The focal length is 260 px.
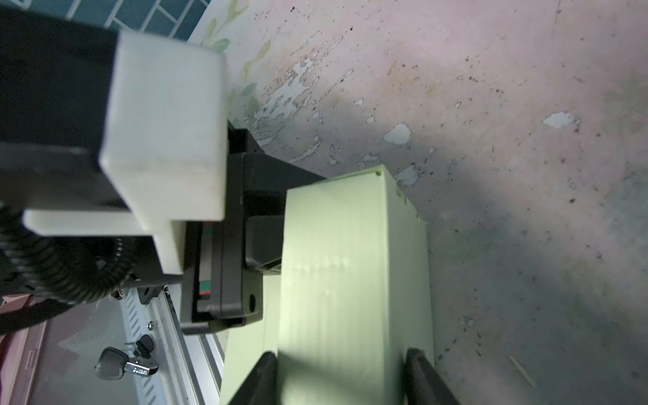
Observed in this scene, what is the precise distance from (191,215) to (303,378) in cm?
5.7

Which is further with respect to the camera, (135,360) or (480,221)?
(135,360)

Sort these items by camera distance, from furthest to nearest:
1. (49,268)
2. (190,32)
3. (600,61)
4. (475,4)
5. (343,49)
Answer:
(190,32)
(343,49)
(475,4)
(600,61)
(49,268)

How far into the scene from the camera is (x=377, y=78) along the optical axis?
0.241 meters

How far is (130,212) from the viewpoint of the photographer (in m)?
0.071

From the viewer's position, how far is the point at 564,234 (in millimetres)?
139

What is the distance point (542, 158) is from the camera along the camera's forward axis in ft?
0.508

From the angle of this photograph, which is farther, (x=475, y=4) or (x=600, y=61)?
(x=475, y=4)

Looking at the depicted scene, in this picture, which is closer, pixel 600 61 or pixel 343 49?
pixel 600 61

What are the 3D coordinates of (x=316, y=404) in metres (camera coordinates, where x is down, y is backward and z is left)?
(0.057, -0.078, 0.002)

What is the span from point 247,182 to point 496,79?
182 millimetres

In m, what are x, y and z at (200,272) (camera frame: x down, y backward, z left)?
(0.029, -0.118, 0.054)

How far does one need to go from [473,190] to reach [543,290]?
0.066m

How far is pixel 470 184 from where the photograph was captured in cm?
17.4

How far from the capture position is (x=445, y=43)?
0.699ft

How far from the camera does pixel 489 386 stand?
13.9cm

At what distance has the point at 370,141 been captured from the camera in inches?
8.95

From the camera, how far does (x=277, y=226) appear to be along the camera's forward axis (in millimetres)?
123

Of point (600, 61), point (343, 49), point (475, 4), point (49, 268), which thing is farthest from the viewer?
point (343, 49)

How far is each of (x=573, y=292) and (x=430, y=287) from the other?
0.240 ft

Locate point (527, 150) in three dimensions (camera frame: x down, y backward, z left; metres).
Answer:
(-0.030, -0.161, -0.128)

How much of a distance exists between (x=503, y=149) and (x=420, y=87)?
0.267 ft

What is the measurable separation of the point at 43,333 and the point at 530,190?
2.510 ft
